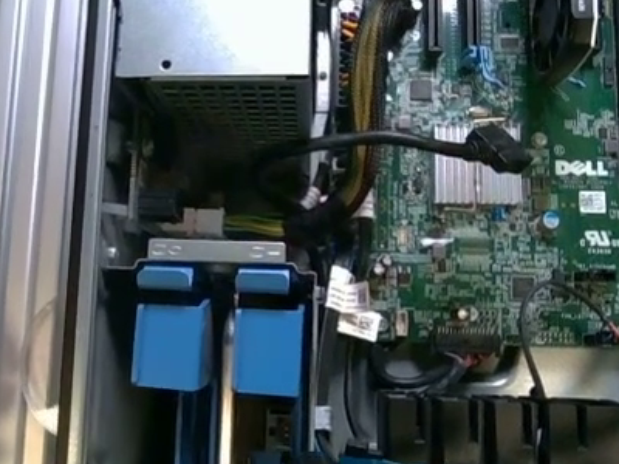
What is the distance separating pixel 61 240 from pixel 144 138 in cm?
17.7

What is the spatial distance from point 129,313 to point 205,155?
0.097 meters

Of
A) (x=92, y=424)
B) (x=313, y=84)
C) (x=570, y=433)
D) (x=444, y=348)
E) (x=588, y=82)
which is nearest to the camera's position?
(x=92, y=424)

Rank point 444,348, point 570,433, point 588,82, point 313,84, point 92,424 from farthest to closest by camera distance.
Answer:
point 588,82 → point 444,348 → point 570,433 → point 313,84 → point 92,424

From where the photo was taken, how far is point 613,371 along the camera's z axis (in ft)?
1.104

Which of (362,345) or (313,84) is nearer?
(313,84)

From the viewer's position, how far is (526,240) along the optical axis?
0.333 meters

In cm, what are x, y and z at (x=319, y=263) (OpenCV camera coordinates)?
(0.4, 1.4, 27.9)

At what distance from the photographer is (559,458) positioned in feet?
0.805

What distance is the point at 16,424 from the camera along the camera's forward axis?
34.3cm

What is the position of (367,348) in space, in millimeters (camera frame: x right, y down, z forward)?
(31, 63, 331)

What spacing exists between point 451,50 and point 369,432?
213 mm

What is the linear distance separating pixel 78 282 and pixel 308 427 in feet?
0.280

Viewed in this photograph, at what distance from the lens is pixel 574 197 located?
13.27 inches

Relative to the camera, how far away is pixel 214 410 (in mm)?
196

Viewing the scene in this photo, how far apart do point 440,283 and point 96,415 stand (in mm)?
203

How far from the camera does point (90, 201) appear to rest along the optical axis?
7.18 inches

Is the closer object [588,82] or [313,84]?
[313,84]

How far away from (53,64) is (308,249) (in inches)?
8.90

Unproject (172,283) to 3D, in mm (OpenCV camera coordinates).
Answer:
(-43, 16, 189)

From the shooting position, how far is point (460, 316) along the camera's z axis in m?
0.319

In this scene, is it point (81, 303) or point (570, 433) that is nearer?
point (81, 303)

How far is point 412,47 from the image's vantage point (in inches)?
13.73
